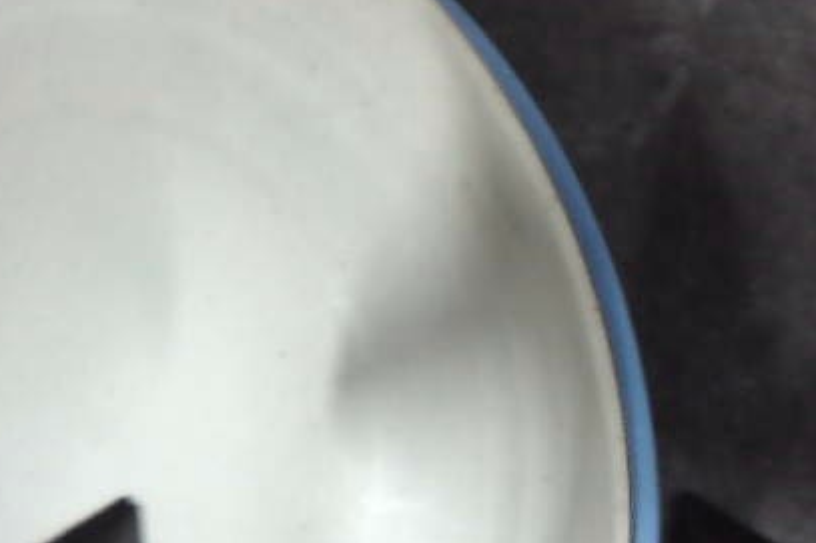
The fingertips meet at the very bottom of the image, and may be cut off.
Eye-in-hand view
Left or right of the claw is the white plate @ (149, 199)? left
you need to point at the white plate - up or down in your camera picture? up
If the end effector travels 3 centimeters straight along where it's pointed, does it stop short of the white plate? yep
